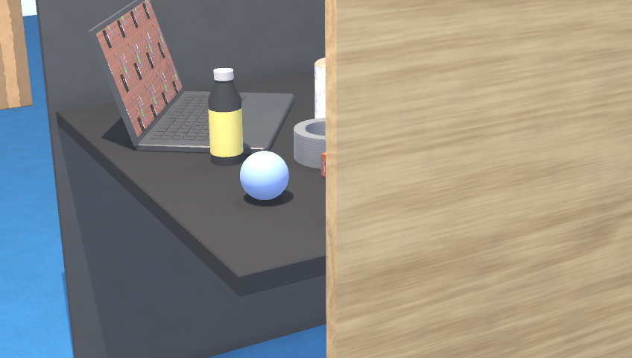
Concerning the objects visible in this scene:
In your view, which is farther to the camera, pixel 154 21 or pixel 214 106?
pixel 154 21

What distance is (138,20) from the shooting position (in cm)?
175.3

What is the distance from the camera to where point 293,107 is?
72.30 inches

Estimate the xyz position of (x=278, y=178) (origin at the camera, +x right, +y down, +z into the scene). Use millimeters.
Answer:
(-52, -1, 1373)

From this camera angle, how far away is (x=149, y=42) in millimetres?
1778

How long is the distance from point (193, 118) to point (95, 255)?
0.41 metres

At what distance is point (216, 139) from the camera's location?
1.53m

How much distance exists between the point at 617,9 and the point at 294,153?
0.66m

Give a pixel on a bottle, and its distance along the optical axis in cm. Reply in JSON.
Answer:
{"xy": [225, 120], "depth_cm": 151.4}

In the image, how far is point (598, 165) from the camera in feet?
3.51

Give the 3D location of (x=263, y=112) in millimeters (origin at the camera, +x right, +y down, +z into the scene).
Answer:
(-94, -119, 1766)

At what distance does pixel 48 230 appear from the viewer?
2.82 m

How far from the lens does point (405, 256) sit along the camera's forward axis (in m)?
0.97

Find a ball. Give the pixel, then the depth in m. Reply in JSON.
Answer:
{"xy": [264, 175], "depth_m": 1.366}

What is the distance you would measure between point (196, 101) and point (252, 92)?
0.12 m

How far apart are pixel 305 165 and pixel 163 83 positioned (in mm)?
397

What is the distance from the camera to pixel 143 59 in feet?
5.67

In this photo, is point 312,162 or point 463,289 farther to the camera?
point 312,162

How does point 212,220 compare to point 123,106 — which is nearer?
point 212,220
